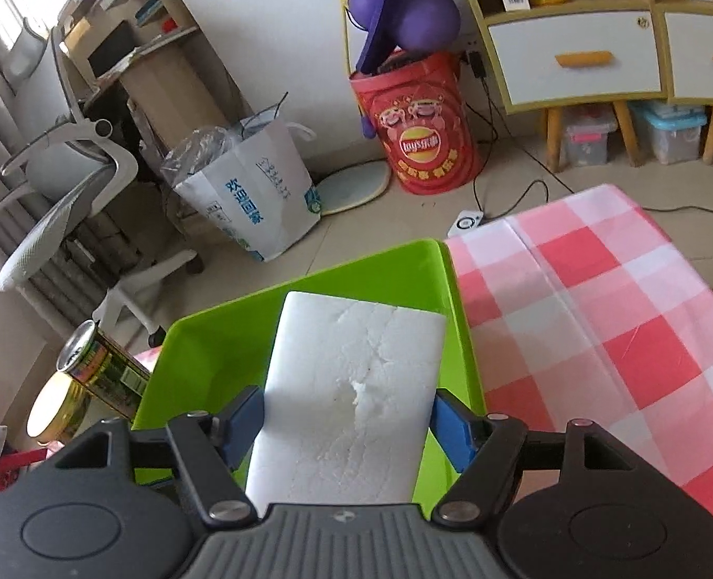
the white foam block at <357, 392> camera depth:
5.0 inches
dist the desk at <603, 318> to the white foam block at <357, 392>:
8.1 inches
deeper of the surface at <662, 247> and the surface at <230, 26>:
The surface at <230, 26>
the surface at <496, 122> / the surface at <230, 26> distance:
33.5 inches
